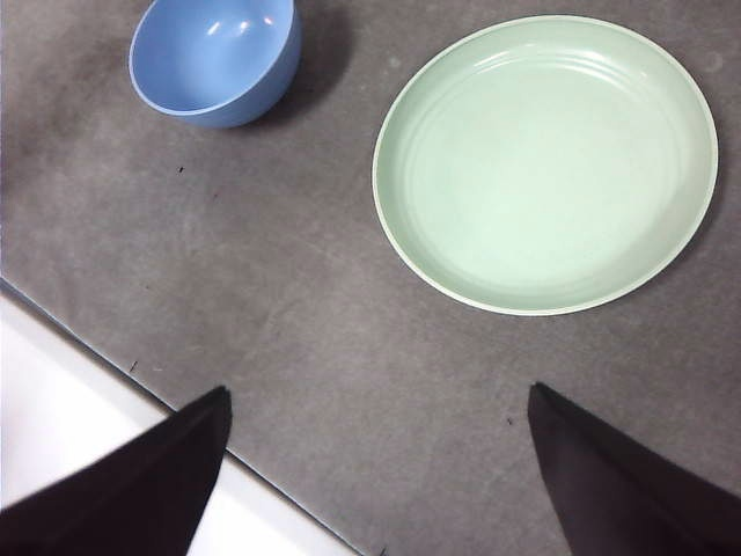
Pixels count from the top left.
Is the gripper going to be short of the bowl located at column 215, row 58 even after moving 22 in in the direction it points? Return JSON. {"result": false}
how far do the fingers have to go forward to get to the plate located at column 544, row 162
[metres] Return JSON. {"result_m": 0.241}
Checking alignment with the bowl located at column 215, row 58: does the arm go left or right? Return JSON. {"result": "left"}
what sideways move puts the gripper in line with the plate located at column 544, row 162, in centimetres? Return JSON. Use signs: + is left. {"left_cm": -10.7}
